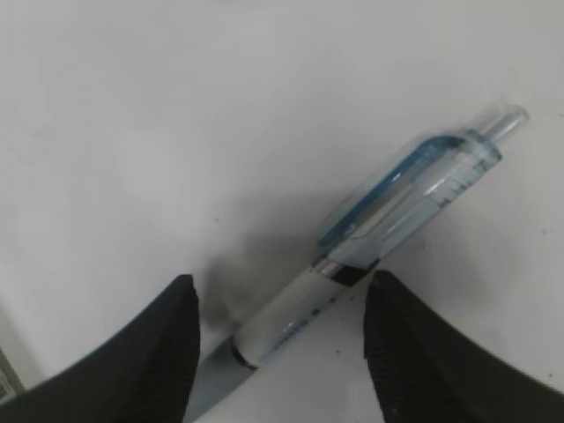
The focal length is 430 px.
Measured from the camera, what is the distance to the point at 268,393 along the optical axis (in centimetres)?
12.8

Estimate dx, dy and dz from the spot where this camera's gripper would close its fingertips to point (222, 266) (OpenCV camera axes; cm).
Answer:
(-1.6, -0.5, 0.0)

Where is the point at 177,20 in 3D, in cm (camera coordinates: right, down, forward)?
(-2.7, -4.4, 11.1)

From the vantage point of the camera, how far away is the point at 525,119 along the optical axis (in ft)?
0.36

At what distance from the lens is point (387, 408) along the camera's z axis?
102 millimetres

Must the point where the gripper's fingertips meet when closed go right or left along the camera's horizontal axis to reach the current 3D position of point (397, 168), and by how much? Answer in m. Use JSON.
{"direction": "right", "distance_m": 0.031}

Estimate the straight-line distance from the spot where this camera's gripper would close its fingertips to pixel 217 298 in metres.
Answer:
0.02

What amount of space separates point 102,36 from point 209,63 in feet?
0.10

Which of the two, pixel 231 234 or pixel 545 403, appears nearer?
pixel 545 403

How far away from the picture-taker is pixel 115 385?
70 mm

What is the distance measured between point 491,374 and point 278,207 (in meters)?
0.06

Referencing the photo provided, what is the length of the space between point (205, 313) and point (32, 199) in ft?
0.19

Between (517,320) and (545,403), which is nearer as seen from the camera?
(545,403)

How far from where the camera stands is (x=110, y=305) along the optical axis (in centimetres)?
12.7

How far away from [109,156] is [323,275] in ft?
0.22

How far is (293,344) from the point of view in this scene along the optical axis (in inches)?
4.92

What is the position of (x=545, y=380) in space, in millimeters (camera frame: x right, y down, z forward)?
(72, 52, 121)

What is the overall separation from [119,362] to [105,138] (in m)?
0.06

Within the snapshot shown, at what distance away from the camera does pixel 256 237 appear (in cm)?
12.0

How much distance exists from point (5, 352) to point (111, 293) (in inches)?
1.59

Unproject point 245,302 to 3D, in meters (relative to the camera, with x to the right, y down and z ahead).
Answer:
(-0.011, 0.031, 0.123)

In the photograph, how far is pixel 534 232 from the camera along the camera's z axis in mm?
114

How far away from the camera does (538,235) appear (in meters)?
0.11

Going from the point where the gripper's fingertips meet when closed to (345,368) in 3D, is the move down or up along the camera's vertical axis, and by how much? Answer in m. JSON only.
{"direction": "down", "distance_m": 0.025}
